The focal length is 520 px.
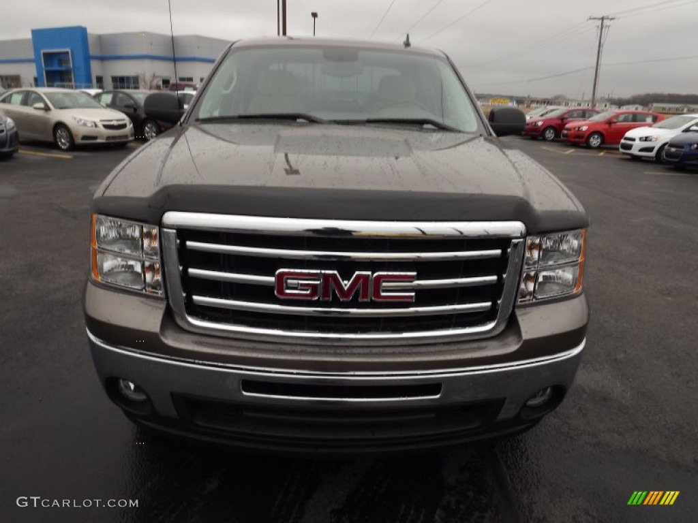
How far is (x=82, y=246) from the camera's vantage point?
557cm

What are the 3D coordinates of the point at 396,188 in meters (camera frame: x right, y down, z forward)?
(0.16, -0.25, 1.78)

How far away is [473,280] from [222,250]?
88 centimetres

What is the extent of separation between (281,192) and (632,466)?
212 centimetres

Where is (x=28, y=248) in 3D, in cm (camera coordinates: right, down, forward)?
(-338, -14, 546)

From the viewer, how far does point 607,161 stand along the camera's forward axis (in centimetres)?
1712

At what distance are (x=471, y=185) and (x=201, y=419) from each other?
130cm

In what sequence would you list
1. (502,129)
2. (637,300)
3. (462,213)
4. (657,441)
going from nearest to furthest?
(462,213)
(657,441)
(502,129)
(637,300)

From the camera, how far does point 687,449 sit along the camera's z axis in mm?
2582

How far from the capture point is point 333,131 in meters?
2.63

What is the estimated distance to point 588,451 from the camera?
2549mm

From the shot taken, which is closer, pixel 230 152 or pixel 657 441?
pixel 230 152

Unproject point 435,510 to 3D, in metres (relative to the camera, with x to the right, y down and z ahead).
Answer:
(0.36, 1.03, 2.13)

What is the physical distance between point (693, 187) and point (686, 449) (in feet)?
37.4

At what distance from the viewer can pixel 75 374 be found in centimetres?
303

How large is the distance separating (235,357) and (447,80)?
2505 millimetres

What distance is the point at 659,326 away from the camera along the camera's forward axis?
13.2 ft

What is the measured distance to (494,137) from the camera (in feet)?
9.71

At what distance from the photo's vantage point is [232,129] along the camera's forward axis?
2.67 meters

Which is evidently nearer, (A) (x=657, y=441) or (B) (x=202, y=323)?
(B) (x=202, y=323)

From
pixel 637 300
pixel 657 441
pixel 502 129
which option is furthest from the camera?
pixel 637 300

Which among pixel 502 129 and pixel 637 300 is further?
pixel 637 300

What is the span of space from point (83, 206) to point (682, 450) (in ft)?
25.2
